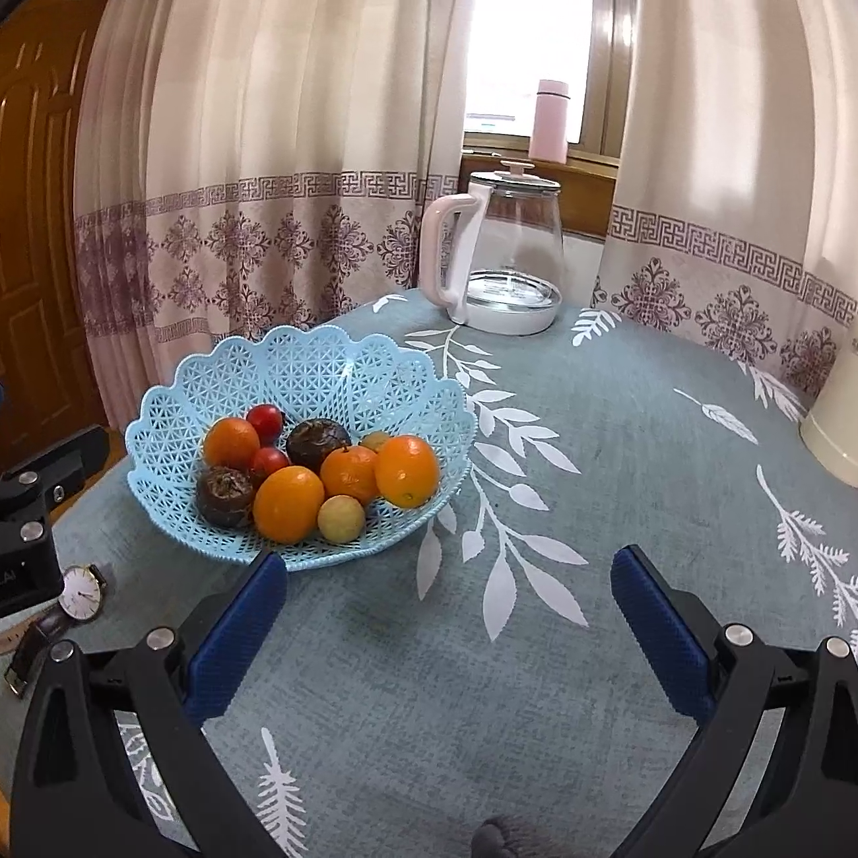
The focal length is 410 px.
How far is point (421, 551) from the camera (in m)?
0.224
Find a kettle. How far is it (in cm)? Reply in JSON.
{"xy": [505, 272], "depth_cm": 47.3}
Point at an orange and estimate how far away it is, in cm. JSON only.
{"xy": [406, 462], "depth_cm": 21.2}
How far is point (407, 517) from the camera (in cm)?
21.7
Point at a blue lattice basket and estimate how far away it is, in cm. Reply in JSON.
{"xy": [370, 385], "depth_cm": 30.9}
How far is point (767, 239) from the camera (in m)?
0.411
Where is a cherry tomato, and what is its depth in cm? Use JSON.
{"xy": [267, 460], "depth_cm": 22.9}
